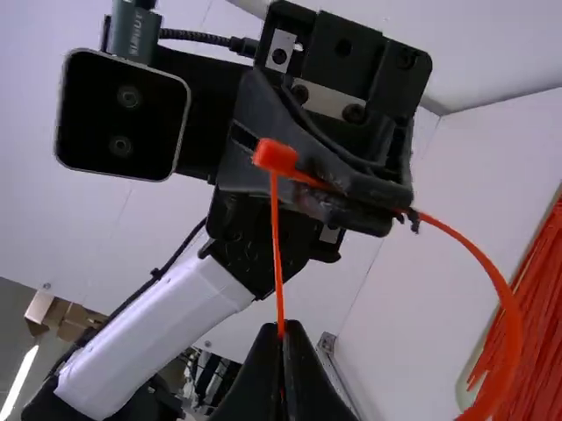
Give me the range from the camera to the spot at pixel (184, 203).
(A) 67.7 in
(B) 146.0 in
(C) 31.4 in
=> (C) 31.4 in
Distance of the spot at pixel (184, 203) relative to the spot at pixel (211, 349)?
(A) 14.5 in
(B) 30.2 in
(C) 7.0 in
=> (A) 14.5 in
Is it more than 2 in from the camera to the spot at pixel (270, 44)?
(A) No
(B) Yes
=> (B) Yes
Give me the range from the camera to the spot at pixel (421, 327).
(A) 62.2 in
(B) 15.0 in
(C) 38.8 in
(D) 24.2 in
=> (D) 24.2 in
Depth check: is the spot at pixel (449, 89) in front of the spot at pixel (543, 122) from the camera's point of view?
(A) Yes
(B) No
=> (B) No
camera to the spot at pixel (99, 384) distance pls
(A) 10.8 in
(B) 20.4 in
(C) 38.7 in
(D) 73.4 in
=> (A) 10.8 in
